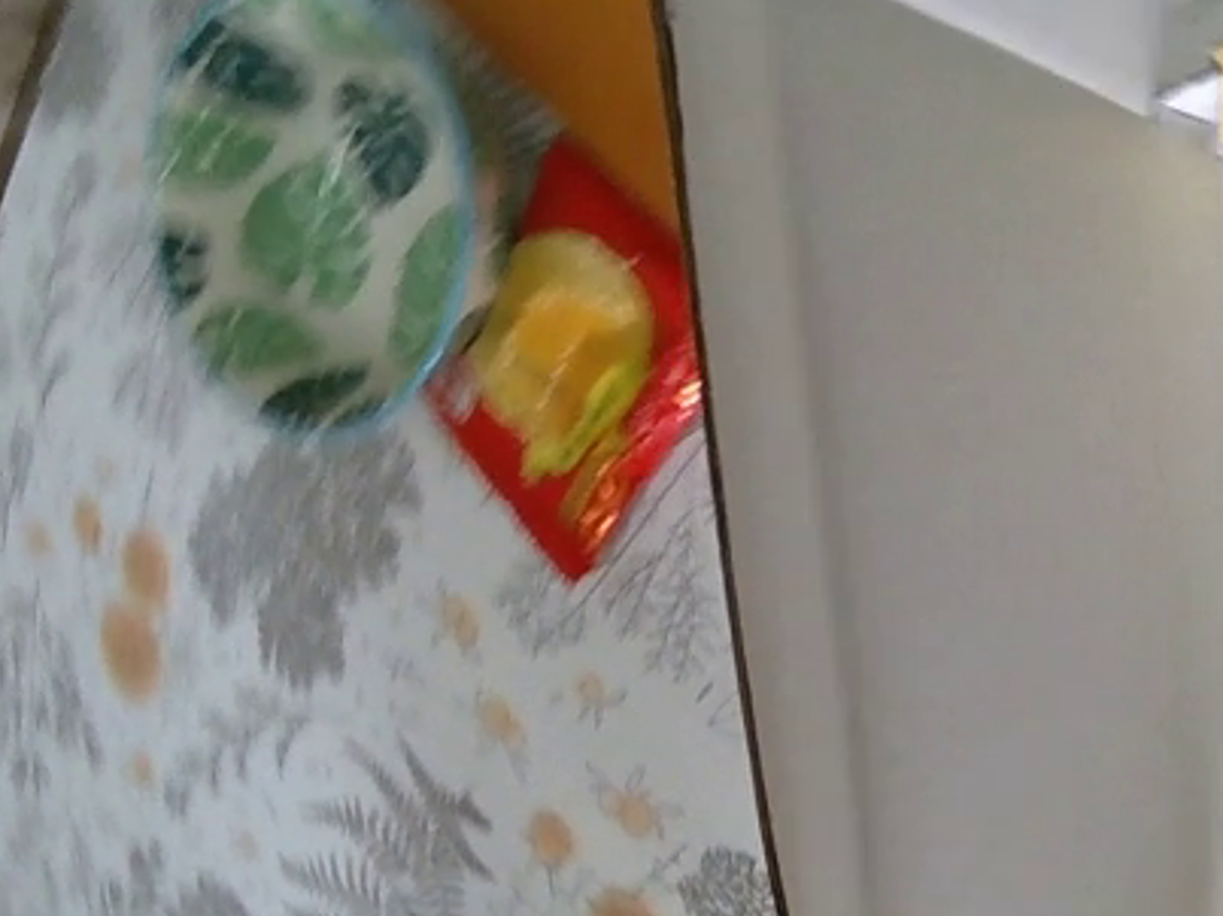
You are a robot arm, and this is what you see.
**Question:** From the camera's view, to reach the patterned bowl at pixel (311, 141), which way must the small red packet at pixel (569, 398) travel horizontally?
**Answer:** left

**Question:** Looking from the small red packet at pixel (569, 398) in the image, is the patterned bowl at pixel (311, 141) up or down?
**Answer:** up

**Question:** Does the small red packet at pixel (569, 398) measure wider than 0.1 m?
**Answer:** Nope

